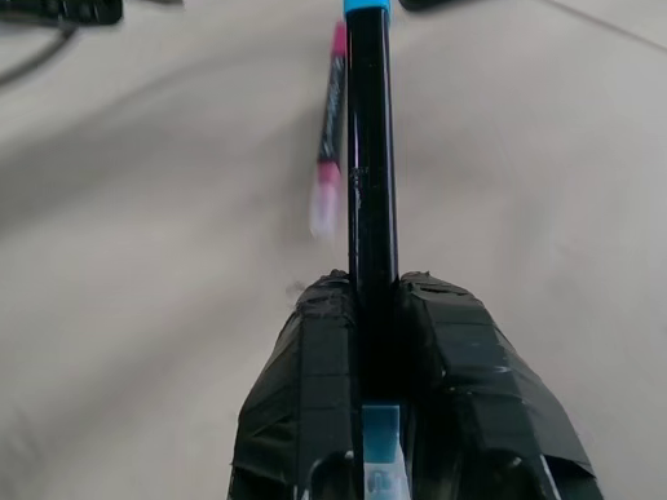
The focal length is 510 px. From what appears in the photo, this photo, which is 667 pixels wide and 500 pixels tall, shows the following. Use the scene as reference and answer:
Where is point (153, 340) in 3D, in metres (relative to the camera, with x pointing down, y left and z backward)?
(0.034, 0.068, -0.193)

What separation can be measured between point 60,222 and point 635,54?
0.282 metres

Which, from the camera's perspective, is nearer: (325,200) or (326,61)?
(325,200)

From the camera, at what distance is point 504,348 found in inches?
2.69

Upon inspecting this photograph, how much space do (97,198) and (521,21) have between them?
0.766 ft

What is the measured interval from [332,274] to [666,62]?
221 millimetres

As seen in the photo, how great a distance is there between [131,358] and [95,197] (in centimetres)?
9.6

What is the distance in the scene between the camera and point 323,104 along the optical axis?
10.12 inches

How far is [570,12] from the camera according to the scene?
26.6cm

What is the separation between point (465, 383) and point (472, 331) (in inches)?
0.41

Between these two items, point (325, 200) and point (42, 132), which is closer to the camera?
point (325, 200)

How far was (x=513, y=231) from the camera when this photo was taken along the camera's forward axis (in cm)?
19.2

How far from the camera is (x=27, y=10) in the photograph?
130mm

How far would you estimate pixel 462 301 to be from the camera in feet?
0.257

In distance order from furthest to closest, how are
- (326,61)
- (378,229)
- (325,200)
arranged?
(326,61) > (325,200) > (378,229)

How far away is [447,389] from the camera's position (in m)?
0.061

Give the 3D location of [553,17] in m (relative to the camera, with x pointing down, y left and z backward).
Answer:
(-0.121, -0.114, -0.266)

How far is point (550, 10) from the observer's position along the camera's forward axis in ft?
0.885

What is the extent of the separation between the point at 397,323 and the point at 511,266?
11.1 centimetres

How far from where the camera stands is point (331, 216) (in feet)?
0.700

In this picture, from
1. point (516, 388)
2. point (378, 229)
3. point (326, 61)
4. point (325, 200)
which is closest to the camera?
point (516, 388)

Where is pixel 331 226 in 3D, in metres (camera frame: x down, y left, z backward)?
(-0.009, 0.001, -0.210)

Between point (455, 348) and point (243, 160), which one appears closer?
point (455, 348)
